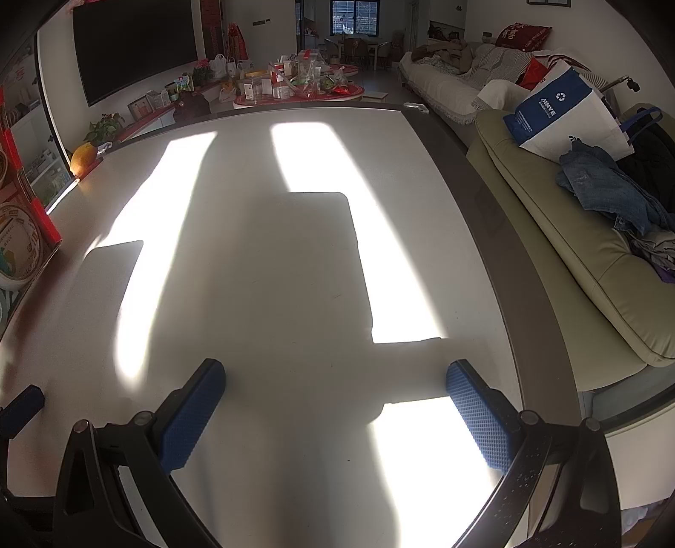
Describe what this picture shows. Dark gripper fingers with blue pads reach over a sunlit white tabletop in a living room, with sofas on the right, a cluttered red-topped table behind and a large dark screen on the left wall.
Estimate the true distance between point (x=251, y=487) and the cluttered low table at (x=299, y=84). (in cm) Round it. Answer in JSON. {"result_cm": 149}
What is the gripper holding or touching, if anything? It isn't holding anything.
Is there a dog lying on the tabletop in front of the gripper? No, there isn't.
